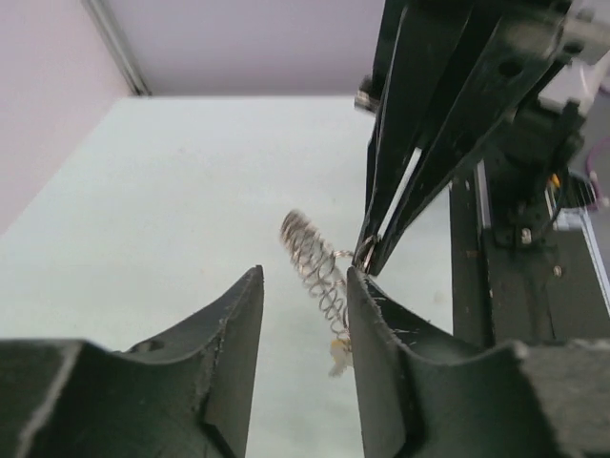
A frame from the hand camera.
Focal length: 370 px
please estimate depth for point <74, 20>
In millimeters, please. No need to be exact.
About 706 mm.
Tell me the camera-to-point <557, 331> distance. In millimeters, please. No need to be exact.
It's about 393 mm away.
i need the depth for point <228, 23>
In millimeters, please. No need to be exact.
724 mm or so.
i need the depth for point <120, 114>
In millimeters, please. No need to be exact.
781 mm or so.
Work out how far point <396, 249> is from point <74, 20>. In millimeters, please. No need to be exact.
Approximately 739 mm.
